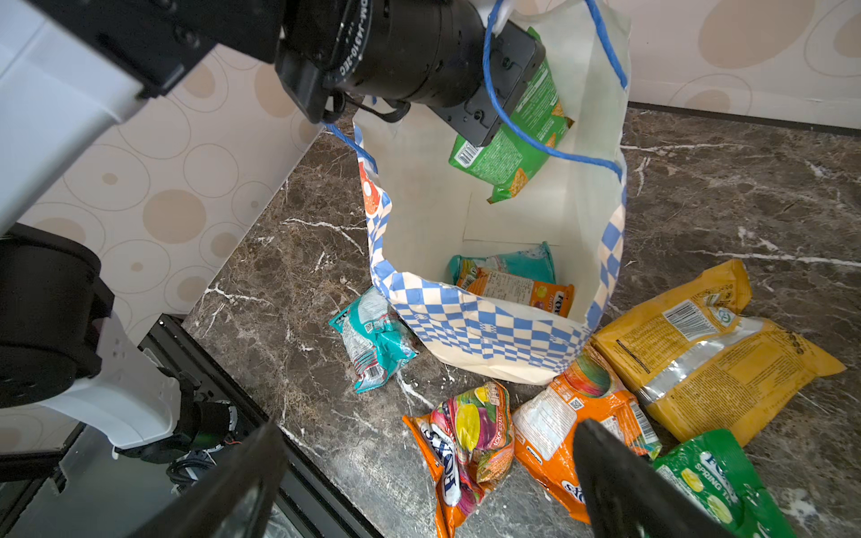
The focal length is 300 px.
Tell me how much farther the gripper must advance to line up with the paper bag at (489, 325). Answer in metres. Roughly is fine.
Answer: 0.10
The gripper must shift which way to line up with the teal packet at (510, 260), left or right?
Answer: right
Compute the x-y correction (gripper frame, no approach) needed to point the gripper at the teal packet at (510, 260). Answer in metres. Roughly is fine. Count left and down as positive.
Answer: [-0.12, 0.10]
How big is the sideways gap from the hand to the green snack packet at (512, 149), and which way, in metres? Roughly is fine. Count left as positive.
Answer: -0.07
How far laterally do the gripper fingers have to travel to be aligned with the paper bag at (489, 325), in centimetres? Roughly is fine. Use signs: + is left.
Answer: -4
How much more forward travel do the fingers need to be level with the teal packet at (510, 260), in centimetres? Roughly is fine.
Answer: 34
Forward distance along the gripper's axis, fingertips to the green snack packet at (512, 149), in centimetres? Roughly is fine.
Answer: 22
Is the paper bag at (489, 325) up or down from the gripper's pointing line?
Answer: down
